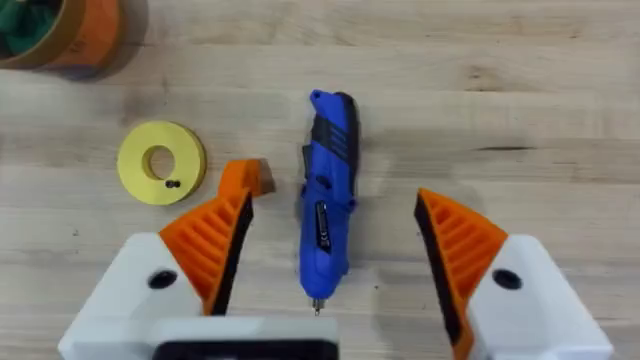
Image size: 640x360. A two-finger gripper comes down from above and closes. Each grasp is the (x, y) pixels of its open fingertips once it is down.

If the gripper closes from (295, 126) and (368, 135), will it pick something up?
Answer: No

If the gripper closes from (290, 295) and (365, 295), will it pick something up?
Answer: No

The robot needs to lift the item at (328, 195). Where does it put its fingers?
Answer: [[292, 192], [367, 193]]

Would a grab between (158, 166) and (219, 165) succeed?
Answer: Yes

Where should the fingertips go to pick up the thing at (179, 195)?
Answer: [[161, 163], [176, 214]]

